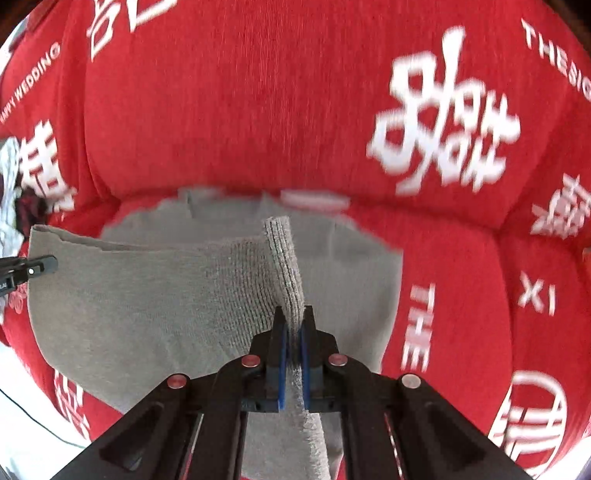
Operator: Camera distance of the ribbed hem @ column 284, row 260?
(a) 6.4cm (b) 10.3cm
Robot: b
Operator: Camera distance of the sweater @ column 142, row 299?
(a) 8.5cm (b) 15.6cm
Robot: b
Operator: Camera distance of the backrest @ column 259, row 105?
(a) 41.3cm (b) 11.7cm (c) 22.0cm
Robot: c
Operator: Camera distance of the surface at column 326, row 238?
(a) 30.4cm (b) 61.6cm
Robot: a
Operator: Camera distance of the surface at column 414, row 369?
(a) 72.8cm (b) 20.7cm (c) 38.8cm
Robot: b
Operator: Camera distance of the surface at column 341, row 146?
(a) 24.3cm (b) 53.3cm
Robot: a
Operator: Is it more than 16cm from the camera to the surface at column 205, row 220?
(a) Yes (b) No
Robot: a
